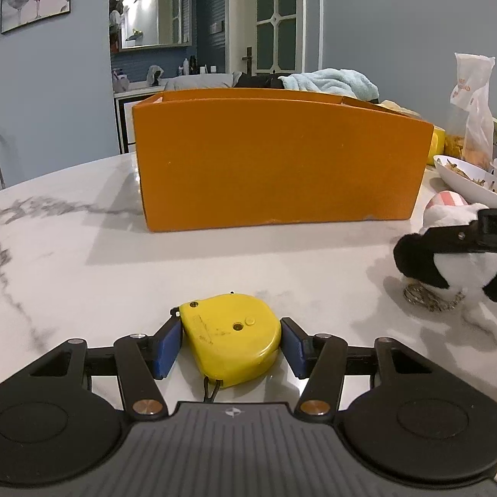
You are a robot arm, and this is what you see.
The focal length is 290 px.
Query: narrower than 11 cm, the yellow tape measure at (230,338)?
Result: Yes
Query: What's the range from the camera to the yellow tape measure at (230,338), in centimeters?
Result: Approximately 13 cm
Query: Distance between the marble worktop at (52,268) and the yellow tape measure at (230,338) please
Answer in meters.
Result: Approximately 0.18 m
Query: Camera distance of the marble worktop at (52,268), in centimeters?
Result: Approximately 22 cm
